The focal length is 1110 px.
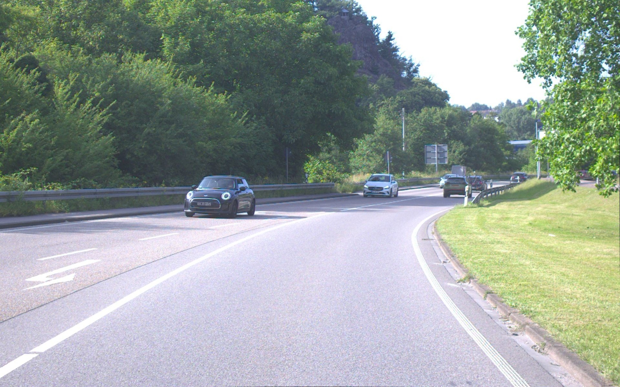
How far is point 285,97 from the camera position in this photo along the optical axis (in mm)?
64063

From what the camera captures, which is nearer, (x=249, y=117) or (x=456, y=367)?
(x=456, y=367)

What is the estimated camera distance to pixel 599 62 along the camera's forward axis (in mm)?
30474

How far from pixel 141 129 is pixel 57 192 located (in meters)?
12.1

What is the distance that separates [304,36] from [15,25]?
926 inches

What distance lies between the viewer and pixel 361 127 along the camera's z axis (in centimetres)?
6851

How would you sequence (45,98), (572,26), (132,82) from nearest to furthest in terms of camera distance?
(572,26)
(45,98)
(132,82)

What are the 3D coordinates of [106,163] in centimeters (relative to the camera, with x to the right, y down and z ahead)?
(-722, -91, 3955)

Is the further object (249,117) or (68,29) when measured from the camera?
(68,29)

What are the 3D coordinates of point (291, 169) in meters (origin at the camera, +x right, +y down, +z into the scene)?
(-1.04, -1.23, 69.26)

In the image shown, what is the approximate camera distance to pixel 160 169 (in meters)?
46.2

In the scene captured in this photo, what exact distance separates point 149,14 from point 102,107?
18.7 meters

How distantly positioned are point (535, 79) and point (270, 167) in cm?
3115

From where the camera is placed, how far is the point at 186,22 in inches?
2485

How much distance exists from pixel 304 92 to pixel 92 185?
27.0 metres

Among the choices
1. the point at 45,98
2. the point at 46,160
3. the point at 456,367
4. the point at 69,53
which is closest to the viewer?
the point at 456,367

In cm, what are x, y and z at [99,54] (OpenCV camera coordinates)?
(-1067, -686, 5672)

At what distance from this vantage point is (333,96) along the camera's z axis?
67.5 m

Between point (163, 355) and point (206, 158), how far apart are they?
4263cm

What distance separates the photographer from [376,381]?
815cm

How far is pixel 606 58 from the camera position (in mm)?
30517

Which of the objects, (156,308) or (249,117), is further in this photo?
(249,117)

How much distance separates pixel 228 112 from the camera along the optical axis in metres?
54.1
